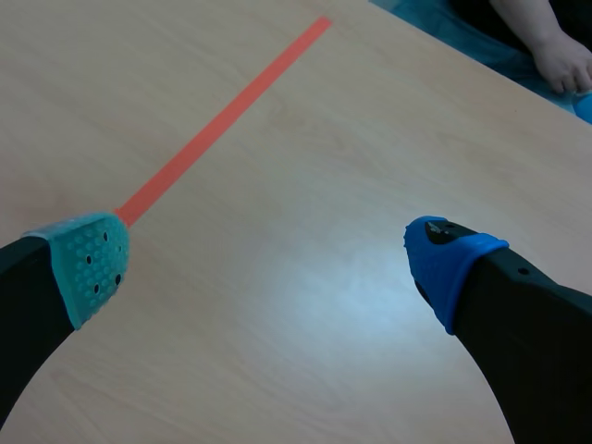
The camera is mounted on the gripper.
The distance from the camera to the surface at (559, 34) exceeds that to the surface at (197, 264) by 385mm.
The range from the camera to the surface at (514, 92) is 529mm.
Seen from the camera, the surface at (482, 139) lies at a depth of 469mm.
Between the surface at (49, 147) and the surface at (57, 246), the one lying at greater depth is the surface at (49, 147).
As far as I can tell, the surface at (193, 268) is 319mm from the camera.
The 3D distance between the surface at (193, 268) and the surface at (514, 92) comes to 516mm.
